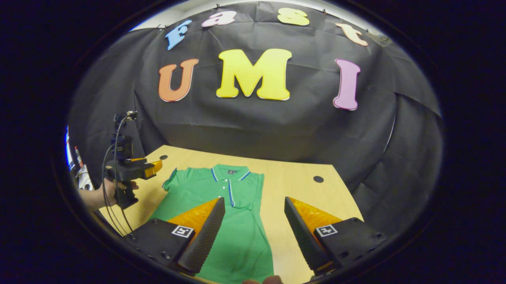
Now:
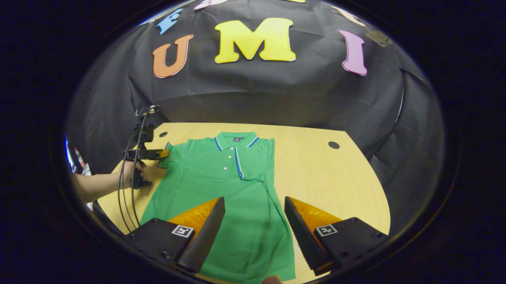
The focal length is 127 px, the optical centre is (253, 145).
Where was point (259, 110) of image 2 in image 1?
[253, 145]
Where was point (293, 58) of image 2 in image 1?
[287, 97]
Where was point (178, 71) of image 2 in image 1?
[181, 98]
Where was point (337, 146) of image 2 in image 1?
[322, 180]
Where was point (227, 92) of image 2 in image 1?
[225, 127]
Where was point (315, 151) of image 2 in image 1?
[300, 185]
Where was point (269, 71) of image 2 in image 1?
[264, 110]
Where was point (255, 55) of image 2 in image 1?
[253, 93]
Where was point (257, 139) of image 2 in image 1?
[248, 173]
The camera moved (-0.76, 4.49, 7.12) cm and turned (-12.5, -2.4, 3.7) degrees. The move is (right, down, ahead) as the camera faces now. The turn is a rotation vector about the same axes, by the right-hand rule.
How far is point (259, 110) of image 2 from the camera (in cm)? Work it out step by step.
Same point in image 1: (253, 145)
Lens distortion: too large to triangulate
Depth by eye ≈ 56.9 cm
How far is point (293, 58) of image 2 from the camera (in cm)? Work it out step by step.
Same point in image 1: (287, 97)
Lens distortion: too large to triangulate
Depth by eye ≈ 38.6 cm
